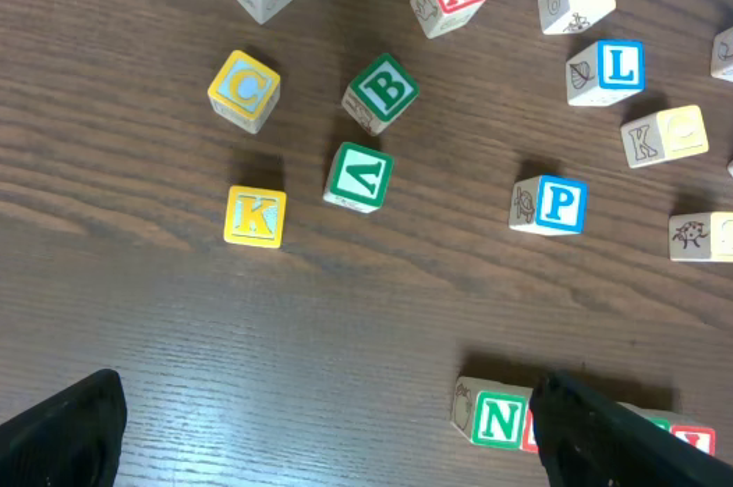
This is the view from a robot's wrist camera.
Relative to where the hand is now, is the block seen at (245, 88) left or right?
left
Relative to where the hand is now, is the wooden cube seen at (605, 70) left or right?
right
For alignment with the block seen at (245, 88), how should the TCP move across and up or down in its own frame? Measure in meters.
left: 0.042 meters, up: 0.037 meters
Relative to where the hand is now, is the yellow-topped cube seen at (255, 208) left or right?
left
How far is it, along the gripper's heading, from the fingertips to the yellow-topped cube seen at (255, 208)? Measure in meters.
0.152 meters
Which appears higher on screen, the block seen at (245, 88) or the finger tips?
the block seen at (245, 88)
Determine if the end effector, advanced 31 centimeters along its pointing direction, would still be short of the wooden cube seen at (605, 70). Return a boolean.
false
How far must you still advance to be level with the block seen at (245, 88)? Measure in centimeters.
18.2 centimeters
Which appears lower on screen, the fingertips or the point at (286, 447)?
the point at (286, 447)
